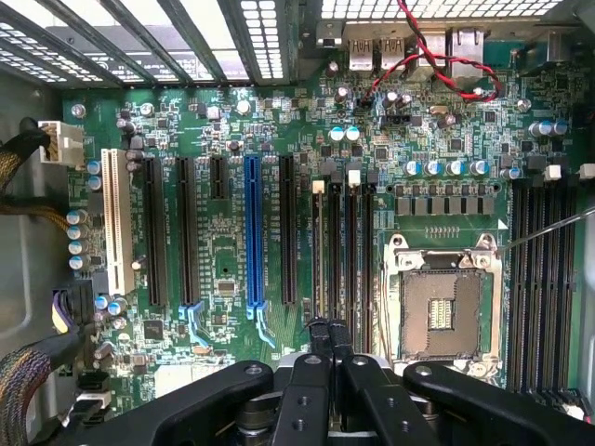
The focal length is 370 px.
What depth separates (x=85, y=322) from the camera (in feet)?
0.711

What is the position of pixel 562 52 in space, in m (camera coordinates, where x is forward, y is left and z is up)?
(0.195, -0.143, 0.094)

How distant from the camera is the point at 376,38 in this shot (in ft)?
0.653

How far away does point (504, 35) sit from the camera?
19.8cm

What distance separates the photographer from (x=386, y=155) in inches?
8.73

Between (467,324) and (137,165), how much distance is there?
0.223 meters

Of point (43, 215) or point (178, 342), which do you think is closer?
point (43, 215)

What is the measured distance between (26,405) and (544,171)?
0.292 metres

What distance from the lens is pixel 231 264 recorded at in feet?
0.746

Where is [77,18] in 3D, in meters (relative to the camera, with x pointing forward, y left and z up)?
(0.136, 0.083, 0.079)

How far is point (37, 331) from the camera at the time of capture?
20.5 cm

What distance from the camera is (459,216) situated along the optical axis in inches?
8.85

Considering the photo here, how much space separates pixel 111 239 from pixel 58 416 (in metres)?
0.121

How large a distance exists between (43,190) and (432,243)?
0.235m

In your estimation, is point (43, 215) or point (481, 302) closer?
point (43, 215)

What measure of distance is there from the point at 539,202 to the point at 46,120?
0.984 ft

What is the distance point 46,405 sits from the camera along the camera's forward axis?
0.718ft

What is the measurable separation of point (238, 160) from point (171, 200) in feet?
0.157

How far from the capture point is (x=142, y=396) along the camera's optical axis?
234 millimetres

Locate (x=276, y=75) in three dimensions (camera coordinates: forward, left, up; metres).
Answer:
(0.201, 0.011, 0.083)
